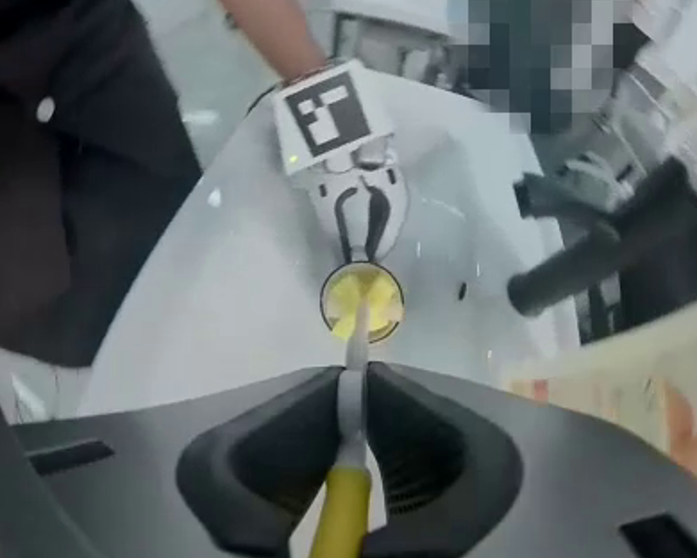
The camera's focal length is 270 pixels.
(1) Who is nearer to the camera, the spot at pixel <374, 111> or the spot at pixel <276, 383>?
Solution: the spot at pixel <276, 383>
(2) What's the camera's distance to the spot at pixel <472, 167>?
Solution: approximately 30.9 centimeters
(3) Report the depth value at the spot at pixel <510, 304>.
Solution: approximately 23.9 centimeters
(4) Tell me the distance between the camera and the spot at pixel <578, 170>.
Solution: approximately 100.8 centimeters
(5) depth of the spot at pixel <209, 297>
Solution: approximately 23.3 centimeters
